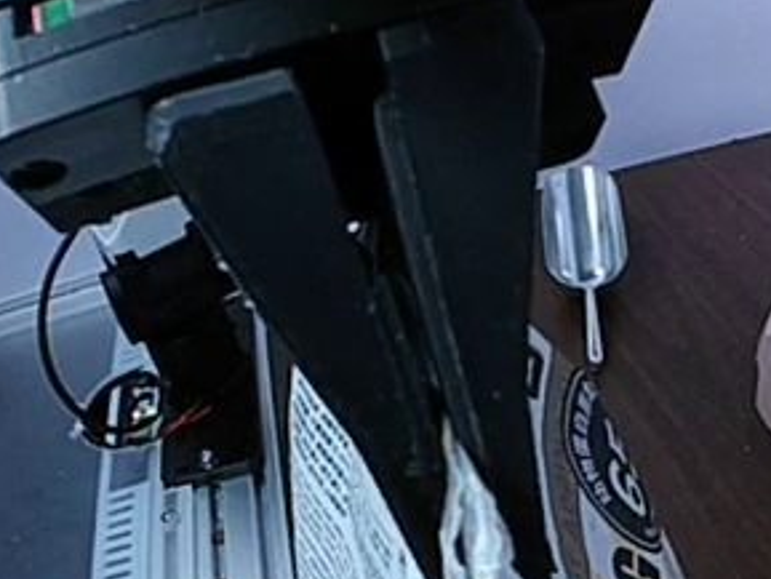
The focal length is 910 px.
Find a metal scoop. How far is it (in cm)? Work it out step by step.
Position in the image: (588, 249)
Edge pixels: (548, 269), (625, 263)
Size in the image = √((625 - 548)² + (269 - 263)²) = 77 px
Real size ≈ 5.4 cm
Distance from the camera = focal length · real size / size in the image = 910 · 5.4 / 77 = 63.8 cm
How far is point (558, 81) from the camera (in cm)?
15.8
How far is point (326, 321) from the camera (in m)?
0.11
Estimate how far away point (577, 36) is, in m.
0.15
